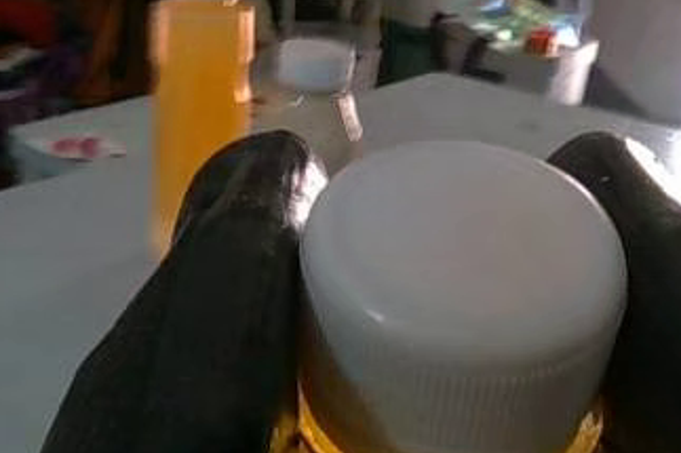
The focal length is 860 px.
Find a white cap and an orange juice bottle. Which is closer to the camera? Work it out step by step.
White cap: pixel (462, 268), depth ≈ 6.9 cm
Orange juice bottle: pixel (201, 24), depth ≈ 43.8 cm
Depths: 6.9 < 43.8
Closer: white cap
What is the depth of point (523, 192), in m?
0.078
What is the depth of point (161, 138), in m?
0.459
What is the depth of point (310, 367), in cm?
7.1
